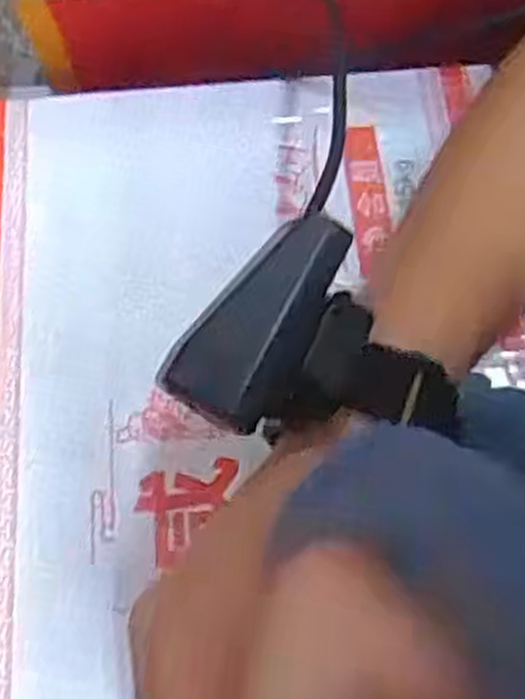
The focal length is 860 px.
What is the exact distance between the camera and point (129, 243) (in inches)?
15.92

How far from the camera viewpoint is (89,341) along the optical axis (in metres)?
0.39

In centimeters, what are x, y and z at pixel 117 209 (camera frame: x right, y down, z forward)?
(-7.1, -6.8, 40.8)

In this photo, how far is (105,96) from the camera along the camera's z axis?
0.42m

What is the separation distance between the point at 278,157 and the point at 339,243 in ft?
0.51

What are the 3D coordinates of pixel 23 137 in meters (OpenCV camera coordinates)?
(-0.120, -0.106, 0.411)

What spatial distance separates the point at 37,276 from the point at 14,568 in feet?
0.41

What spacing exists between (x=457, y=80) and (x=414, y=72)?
0.02m

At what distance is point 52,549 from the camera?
363 millimetres

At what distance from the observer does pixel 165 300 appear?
1.307 feet

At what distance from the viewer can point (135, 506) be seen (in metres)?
0.37

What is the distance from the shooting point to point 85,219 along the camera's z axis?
1.331 feet

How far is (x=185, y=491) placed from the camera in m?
0.38

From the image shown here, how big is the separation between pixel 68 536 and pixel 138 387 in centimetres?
6.6

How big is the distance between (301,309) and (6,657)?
19.0 cm

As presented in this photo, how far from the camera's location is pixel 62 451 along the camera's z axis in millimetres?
374

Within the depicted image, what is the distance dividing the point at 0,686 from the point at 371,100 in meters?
0.30

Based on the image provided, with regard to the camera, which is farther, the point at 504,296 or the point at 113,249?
the point at 113,249

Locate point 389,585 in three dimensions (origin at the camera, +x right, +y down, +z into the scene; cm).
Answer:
(1.7, 3.1, 12.9)

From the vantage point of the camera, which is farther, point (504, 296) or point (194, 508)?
point (194, 508)
